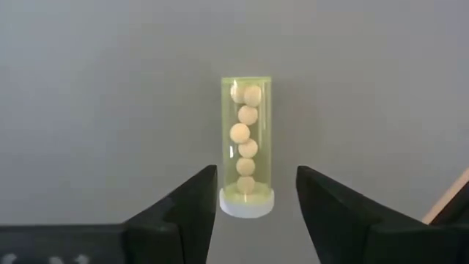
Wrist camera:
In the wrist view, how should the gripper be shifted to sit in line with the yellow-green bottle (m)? 0.00 meters to the left, 0.01 meters up
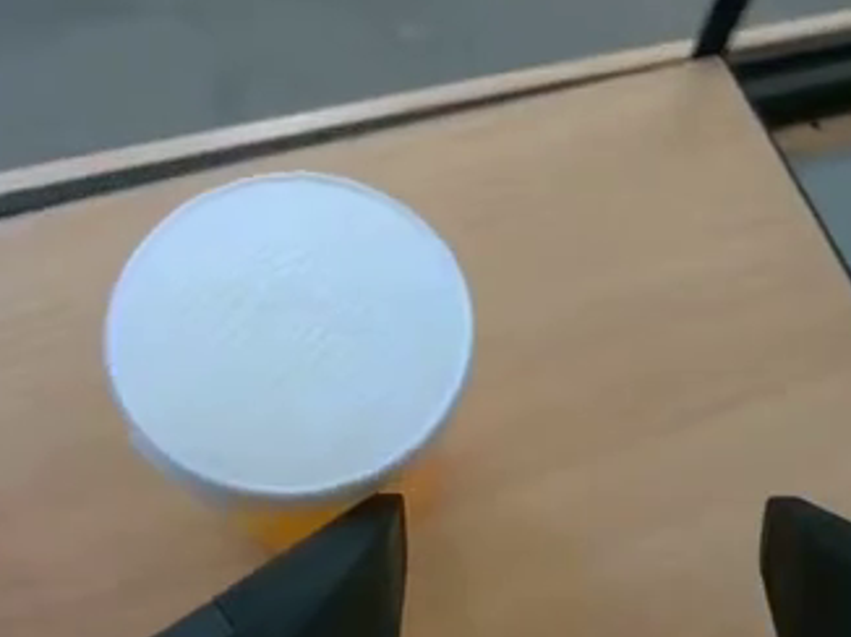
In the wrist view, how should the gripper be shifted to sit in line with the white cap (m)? 0.04 meters to the left, 0.02 meters up
